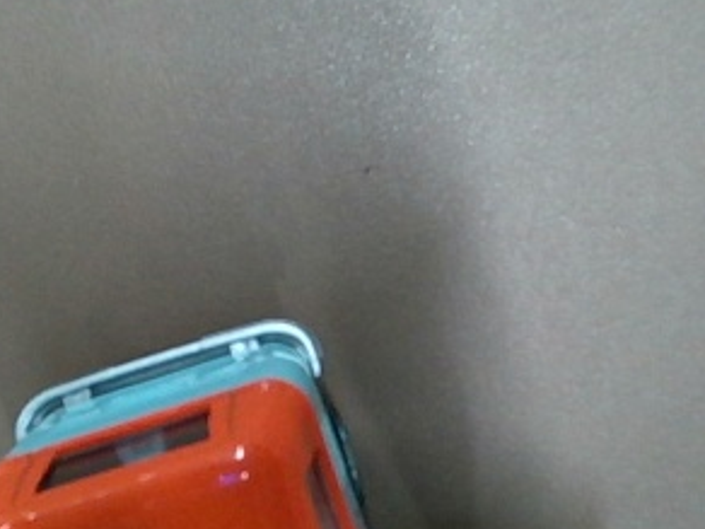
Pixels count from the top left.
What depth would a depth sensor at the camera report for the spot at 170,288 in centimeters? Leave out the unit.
15.7

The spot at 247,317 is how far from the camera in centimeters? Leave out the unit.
15.8

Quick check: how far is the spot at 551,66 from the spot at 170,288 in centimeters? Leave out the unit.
7.3

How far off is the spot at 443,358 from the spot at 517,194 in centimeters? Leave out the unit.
3.0

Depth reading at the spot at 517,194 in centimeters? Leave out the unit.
15.7

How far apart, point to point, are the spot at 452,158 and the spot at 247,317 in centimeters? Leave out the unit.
4.4

